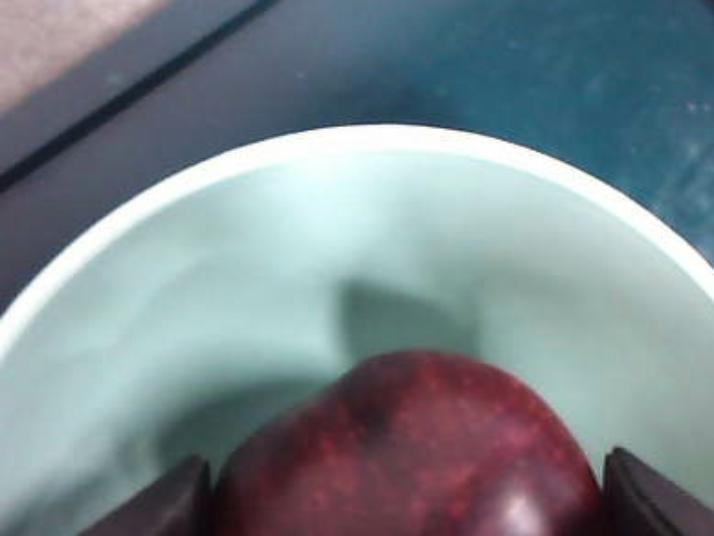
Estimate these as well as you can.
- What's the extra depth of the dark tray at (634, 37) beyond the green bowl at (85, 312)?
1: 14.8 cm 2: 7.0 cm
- 2
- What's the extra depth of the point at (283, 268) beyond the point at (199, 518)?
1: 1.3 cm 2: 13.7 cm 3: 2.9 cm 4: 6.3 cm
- 3
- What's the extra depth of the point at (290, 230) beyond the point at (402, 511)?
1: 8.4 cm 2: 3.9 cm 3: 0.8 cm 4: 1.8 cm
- 2
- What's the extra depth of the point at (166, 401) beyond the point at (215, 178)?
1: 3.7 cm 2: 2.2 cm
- 1
